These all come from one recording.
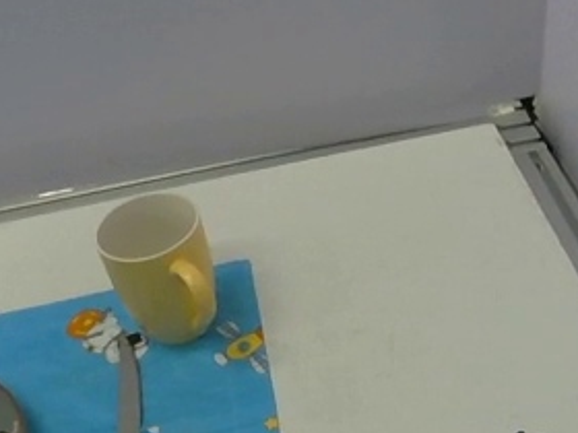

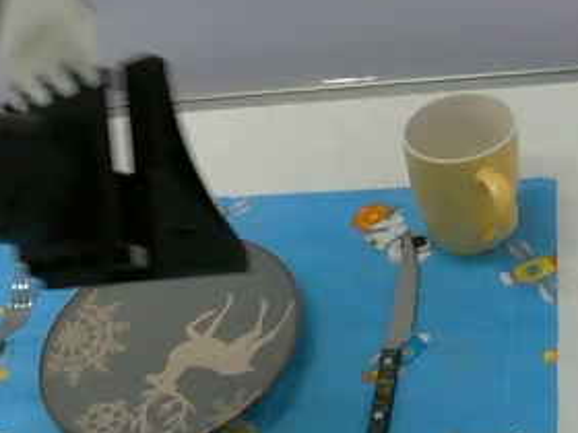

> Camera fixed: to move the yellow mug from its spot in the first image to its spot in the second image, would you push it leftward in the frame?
no
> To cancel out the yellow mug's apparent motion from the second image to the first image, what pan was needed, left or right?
left
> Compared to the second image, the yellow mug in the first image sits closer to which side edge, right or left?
left
